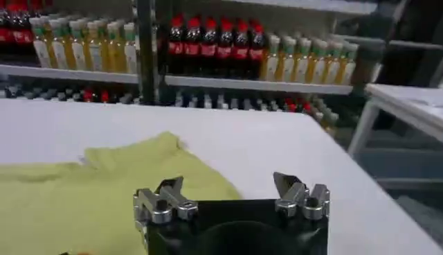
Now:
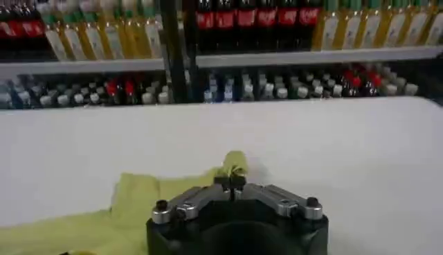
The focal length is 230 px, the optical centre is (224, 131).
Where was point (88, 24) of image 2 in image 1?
[74, 39]
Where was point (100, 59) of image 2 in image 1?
[80, 69]
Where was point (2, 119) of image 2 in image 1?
[9, 104]
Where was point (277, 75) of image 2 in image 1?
[233, 98]
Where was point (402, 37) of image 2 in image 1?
[324, 77]
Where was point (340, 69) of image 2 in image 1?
[284, 97]
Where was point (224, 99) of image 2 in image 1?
hidden
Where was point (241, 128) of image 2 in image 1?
[184, 122]
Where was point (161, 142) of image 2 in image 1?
[130, 125]
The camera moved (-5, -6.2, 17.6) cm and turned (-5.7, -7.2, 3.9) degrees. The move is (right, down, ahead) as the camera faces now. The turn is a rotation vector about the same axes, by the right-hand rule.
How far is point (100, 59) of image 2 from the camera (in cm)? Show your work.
Same point in image 1: (80, 69)
Lens distortion: small
Corrected for the turn = (80, 69) rotated by (5.7, 7.2, -3.9) degrees = (110, 58)
Disparity in x = 110 - 100 = 10 px
Pixels from centre = 110 - 224 = -114 px
Depth = (focal length * move right - pixels from centre * move ahead) / disparity = (230 * (-5) - (-114) * 17.6) / 10 = (-1150 - (-2006.4)) / 10 = 856.4 / 10 = 85.6 cm
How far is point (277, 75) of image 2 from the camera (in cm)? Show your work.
Same point in image 1: (233, 98)
Lens distortion: small
Corrected for the turn = (233, 98) rotated by (5.7, 7.2, -3.9) degrees = (260, 72)
Disparity in x = 260 - 277 = -17 px
Pixels from centre = 260 - 224 = 36 px
Depth = (focal length * move right - pixels from centre * move ahead) / disparity = (230 * (-5) - 36 * 17.6) / (-17) = (-1150 - 633.6) / (-17) = -1783.6 / (-17) = 104.9 cm
